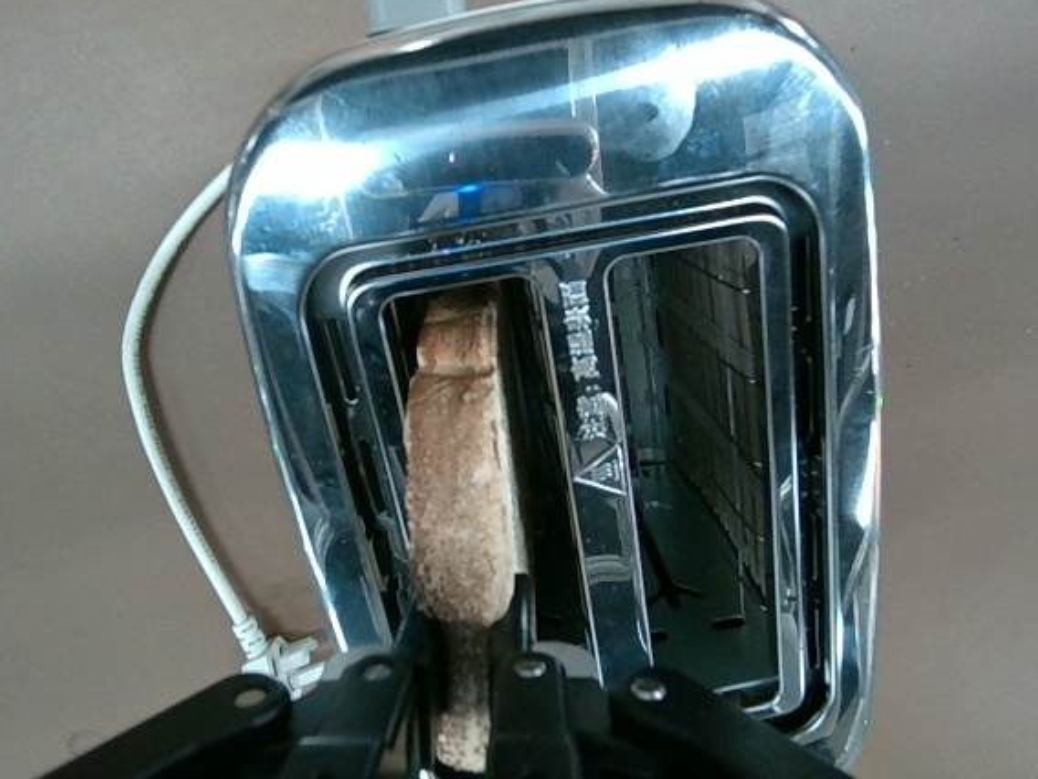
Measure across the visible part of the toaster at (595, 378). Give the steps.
Real size ≈ 15.0 cm
Edge pixels: (258, 387), (878, 372)
Size in the image = √((878 − 258)² + (387 − 372)²) = 620 px
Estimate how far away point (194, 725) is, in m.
0.102
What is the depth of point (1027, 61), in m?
0.331
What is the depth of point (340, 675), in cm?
11.7
